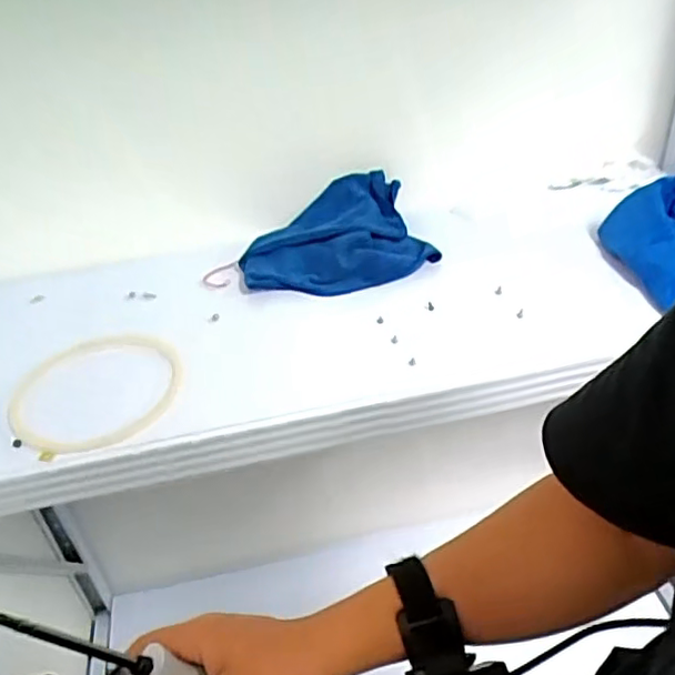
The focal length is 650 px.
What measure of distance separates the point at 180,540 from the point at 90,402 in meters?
0.621

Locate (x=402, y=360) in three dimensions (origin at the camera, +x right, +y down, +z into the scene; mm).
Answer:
(72, 25, 726)

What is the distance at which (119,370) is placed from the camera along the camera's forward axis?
75.6 cm

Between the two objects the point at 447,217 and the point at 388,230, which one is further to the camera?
the point at 447,217

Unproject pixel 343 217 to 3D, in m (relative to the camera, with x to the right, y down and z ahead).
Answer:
(0.008, -0.162, 0.881)

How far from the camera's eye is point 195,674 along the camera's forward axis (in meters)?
0.390

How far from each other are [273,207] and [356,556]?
0.773m

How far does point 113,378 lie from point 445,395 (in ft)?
1.241

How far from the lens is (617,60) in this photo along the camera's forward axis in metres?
0.894

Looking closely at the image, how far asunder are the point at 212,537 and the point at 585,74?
40.80 inches

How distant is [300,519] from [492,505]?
392 millimetres

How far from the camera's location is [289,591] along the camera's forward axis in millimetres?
1373

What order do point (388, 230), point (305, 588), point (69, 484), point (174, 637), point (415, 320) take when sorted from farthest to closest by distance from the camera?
point (305, 588) → point (388, 230) → point (415, 320) → point (69, 484) → point (174, 637)

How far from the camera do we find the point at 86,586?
52.36 inches

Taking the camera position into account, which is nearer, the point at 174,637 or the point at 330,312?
the point at 174,637

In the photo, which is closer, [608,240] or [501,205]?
[608,240]

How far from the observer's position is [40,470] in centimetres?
63.8

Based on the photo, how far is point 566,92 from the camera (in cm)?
87.6

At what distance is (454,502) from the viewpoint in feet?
4.353

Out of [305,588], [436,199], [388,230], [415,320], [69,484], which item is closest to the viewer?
[69,484]

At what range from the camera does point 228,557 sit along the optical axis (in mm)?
1326

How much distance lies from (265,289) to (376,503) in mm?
634

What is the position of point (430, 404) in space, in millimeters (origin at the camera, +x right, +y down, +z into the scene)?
(97, 70, 686)
